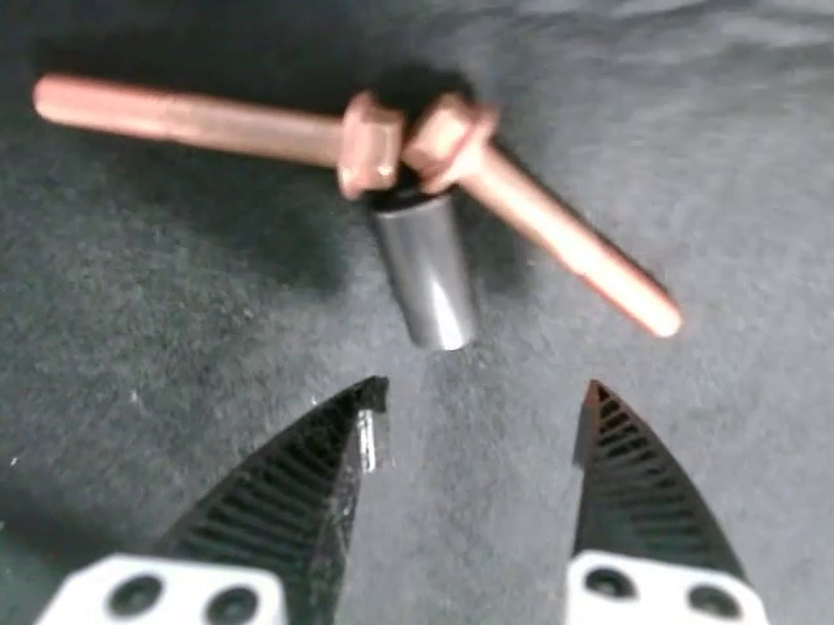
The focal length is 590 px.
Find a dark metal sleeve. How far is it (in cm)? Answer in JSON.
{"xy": [429, 267], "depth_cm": 13.1}
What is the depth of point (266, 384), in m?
0.168
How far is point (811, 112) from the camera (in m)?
0.127
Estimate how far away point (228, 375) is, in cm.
16.7
